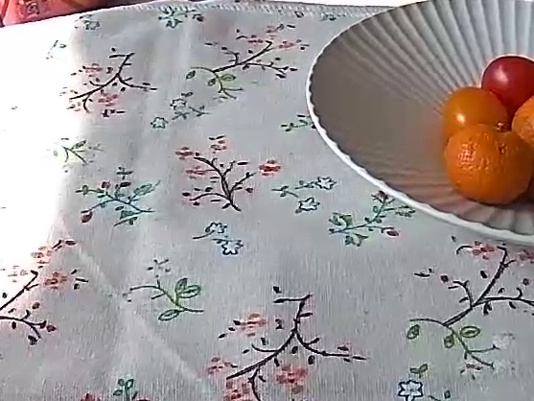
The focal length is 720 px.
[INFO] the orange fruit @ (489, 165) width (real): 3.6 cm
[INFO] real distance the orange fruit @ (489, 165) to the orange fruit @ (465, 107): 6.1 cm
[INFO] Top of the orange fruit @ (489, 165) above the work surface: 4.7 cm
